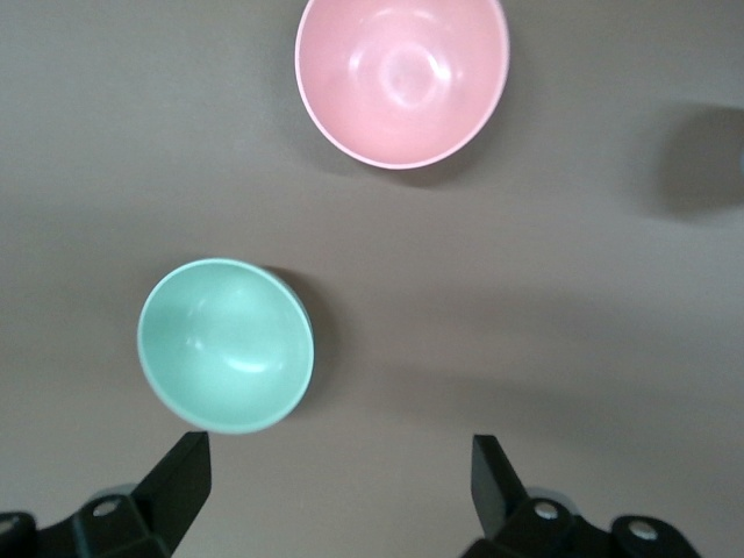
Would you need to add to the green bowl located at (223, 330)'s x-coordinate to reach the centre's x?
Yes
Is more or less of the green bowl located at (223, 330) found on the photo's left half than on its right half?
More
